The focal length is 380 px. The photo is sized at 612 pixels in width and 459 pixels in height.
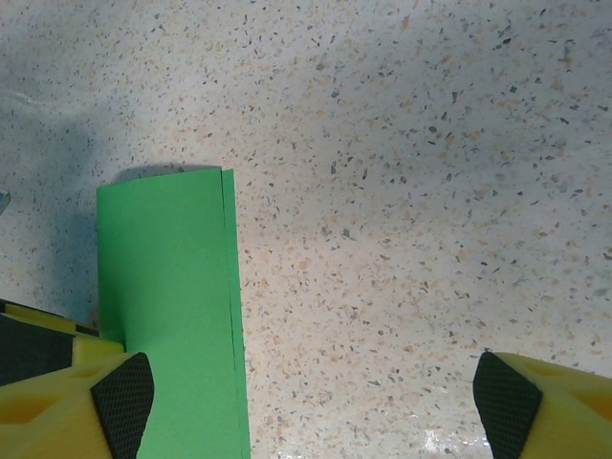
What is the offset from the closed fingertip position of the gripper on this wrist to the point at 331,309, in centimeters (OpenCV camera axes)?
(1.0, 0.1, 8.4)

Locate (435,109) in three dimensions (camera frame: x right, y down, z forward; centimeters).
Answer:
(5.5, -5.3, 16.0)

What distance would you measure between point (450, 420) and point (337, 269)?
7.9 cm

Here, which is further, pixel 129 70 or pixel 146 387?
pixel 129 70

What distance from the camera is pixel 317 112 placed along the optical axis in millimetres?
185

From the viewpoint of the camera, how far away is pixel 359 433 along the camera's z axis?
16.8cm

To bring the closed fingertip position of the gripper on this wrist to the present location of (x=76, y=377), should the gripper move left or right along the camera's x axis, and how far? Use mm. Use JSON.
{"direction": "left", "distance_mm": 49}

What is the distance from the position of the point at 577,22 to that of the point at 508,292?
10.5 centimetres

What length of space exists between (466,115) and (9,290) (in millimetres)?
354

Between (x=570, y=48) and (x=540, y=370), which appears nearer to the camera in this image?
(x=540, y=370)

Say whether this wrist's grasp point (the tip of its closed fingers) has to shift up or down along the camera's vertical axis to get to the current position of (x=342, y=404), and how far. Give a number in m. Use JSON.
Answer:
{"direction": "down", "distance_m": 0.045}

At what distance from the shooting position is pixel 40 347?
0.554 ft

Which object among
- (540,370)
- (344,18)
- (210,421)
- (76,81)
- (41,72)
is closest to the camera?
(540,370)

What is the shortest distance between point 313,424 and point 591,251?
0.14 m

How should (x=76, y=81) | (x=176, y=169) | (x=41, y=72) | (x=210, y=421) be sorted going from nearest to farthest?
(x=210, y=421) → (x=176, y=169) → (x=76, y=81) → (x=41, y=72)

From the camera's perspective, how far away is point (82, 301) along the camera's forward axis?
25.9 cm

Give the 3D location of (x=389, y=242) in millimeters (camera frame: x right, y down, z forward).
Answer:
(37, 4, 166)

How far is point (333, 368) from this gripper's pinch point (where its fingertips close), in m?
0.09

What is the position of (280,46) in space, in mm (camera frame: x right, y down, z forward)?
(-14, -99, 197)

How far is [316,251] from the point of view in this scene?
7.16 inches

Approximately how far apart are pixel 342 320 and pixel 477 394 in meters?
0.09

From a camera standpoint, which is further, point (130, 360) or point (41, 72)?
point (41, 72)

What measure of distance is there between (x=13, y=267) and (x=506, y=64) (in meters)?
0.36

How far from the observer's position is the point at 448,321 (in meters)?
0.15

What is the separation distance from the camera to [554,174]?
0.14 meters

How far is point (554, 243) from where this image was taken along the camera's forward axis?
0.14 meters

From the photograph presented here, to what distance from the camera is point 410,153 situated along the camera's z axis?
164mm
